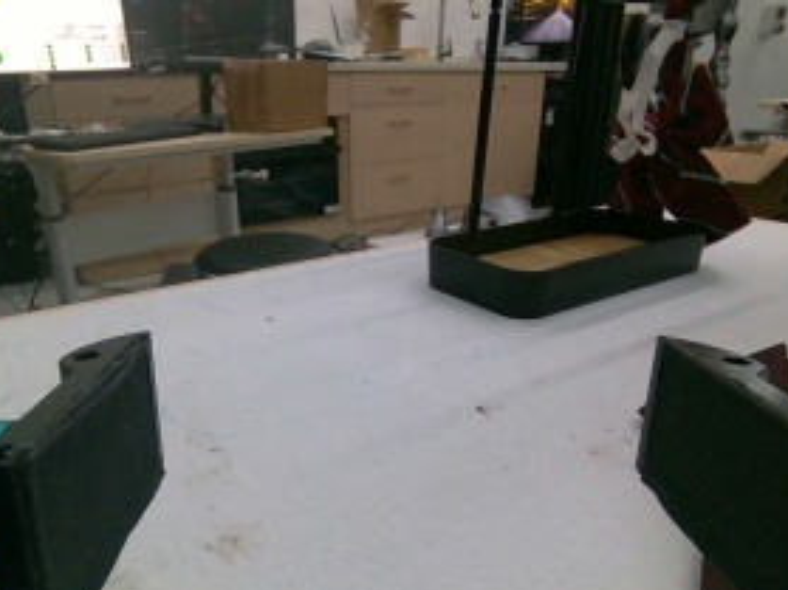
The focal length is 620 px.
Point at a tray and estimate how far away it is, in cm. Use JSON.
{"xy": [560, 272], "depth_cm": 36.3}
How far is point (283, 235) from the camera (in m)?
1.47
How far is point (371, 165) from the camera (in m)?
2.88
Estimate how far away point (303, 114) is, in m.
1.68
